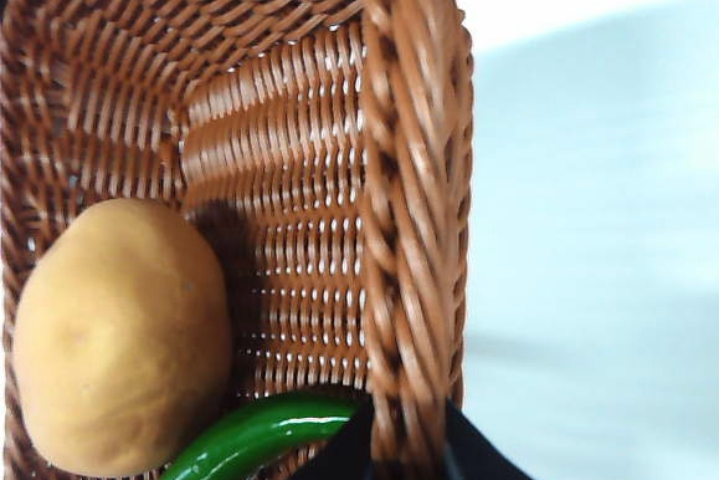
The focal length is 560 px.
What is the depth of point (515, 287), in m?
0.310
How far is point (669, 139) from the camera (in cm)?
28.4
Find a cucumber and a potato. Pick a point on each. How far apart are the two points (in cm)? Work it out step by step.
Cucumber: at (242, 453), depth: about 16.4 cm
Potato: at (118, 336), depth: about 16.4 cm
Offset across the image: about 5.0 cm
Depth offset = 16.4 - 16.4 = 0.0 cm
Total distance = sqrt(offset across the image^2 + depth offset^2) = sqrt(5.0^2 + 0.0^2) = 5.0 cm
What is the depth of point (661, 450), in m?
0.248
